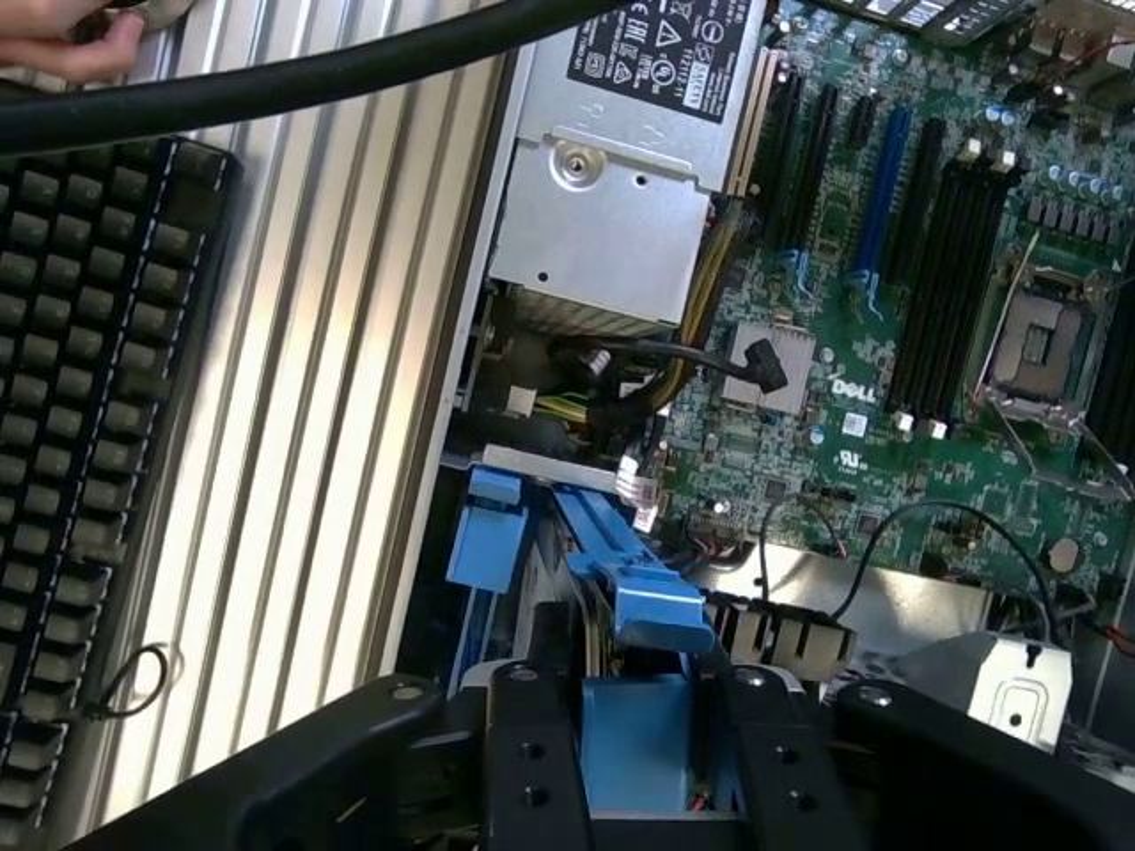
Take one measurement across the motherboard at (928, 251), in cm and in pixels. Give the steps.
True size ~ 25.8 cm
Endpoints: (892, 509), (957, 50)
Size in the image = sqrt((957 - 892)**2 + (509 - 50)**2) = 464 px
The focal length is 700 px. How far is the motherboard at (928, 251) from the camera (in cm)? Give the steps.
Distance = focal length * true size / size in the image = 700 * 25.8 / 464 = 38.9 cm
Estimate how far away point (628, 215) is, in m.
0.218
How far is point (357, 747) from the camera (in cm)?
9.1
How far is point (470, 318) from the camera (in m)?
0.210
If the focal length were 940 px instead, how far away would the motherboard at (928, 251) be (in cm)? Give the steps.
Distance = focal length * true size / size in the image = 940 * 25.8 / 464 = 52.3 cm
